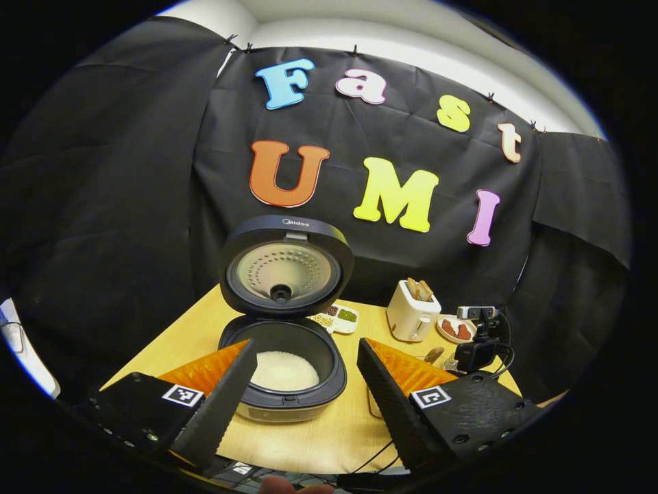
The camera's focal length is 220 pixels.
Tell me which of the spot at x=465, y=193 and the spot at x=195, y=315 sits nearer to the lens. Answer in a sentence. Answer: The spot at x=195, y=315 is closer.
I need to know: is the spot at x=184, y=326 nearer the camera than the spot at x=444, y=231 is? Return a boolean. Answer: true
Is distance camera to the spot at x=325, y=172 smaller than 40 inches? Return a boolean. Answer: true
Does the gap between the lens and the spot at x=293, y=272 exceed 6.1 inches? Return a boolean. Answer: true
Work out how far the spot at x=465, y=193 is from the spot at x=330, y=276. (in inches) Answer in a sentence. Answer: The distance is about 34.0 inches.
How far is it from the spot at x=325, y=172 over to the spot at x=195, y=315? (in inches) Tell me briefly. Answer: About 28.8 inches, straight-line.
What distance separates the spot at x=330, y=276 from the camera? (in inches) Answer in a sentence. Answer: I'd say 14.9 inches.
How far is it from the spot at x=444, y=231 over to the spot at x=184, y=326? (in inches) Tell me briefly. Answer: Approximately 41.0 inches.
